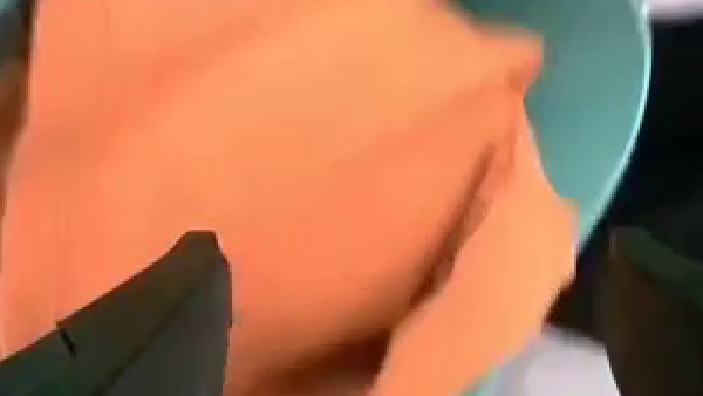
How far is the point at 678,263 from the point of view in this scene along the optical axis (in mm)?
92

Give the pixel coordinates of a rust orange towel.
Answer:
(265,155)

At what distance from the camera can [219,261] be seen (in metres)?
0.094

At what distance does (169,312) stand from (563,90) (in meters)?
0.207

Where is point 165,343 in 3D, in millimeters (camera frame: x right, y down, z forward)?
(-19, 14, 77)

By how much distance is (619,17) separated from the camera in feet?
0.788

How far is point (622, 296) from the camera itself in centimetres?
9.8

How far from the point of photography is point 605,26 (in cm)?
24.5

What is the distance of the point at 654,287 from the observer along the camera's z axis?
0.089 metres

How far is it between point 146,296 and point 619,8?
0.664ft

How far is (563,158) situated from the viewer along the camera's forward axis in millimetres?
253

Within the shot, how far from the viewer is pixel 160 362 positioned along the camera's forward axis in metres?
0.076

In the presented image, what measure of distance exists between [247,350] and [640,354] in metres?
0.113

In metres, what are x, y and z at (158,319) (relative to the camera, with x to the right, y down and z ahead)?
(-0.019, 0.012, 0.077)
